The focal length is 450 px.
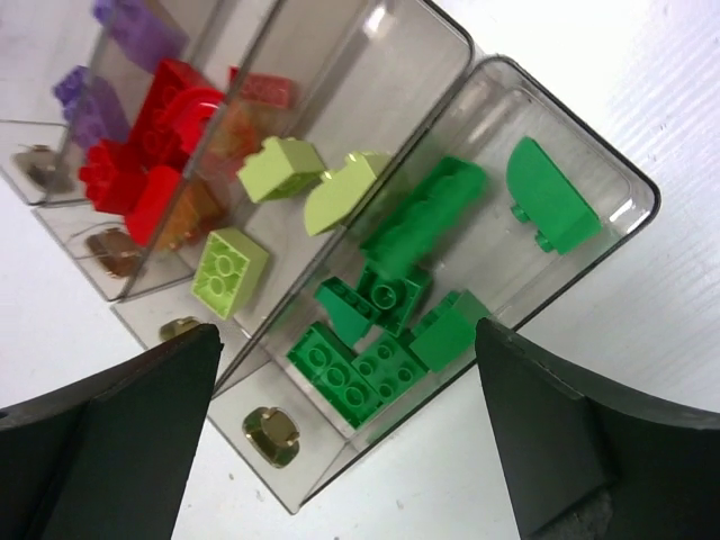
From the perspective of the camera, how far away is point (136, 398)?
0.095m

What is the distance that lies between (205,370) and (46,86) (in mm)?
300

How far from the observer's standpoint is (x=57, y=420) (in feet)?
0.238

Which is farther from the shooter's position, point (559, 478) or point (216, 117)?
point (216, 117)

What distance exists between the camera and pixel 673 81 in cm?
17.6

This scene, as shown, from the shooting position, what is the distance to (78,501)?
0.076m

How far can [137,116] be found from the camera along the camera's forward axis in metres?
0.267

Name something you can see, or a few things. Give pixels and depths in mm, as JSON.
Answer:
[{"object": "containers", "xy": [326, 456], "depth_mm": 273}]

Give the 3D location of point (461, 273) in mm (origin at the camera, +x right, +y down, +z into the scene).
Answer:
(52, 0, 230)

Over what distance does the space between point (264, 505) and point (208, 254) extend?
203mm

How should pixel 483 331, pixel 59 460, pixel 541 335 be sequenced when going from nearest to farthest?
pixel 59 460
pixel 483 331
pixel 541 335

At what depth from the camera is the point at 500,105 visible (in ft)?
0.670

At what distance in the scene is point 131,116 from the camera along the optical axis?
11.19 inches

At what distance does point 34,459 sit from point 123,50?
0.278 metres

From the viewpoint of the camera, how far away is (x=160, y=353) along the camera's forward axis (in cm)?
11.1

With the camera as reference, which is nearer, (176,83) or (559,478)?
(559,478)

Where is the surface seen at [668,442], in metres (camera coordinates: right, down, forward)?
(0.039, 0.021, 0.055)

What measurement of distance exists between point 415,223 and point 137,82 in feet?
0.669
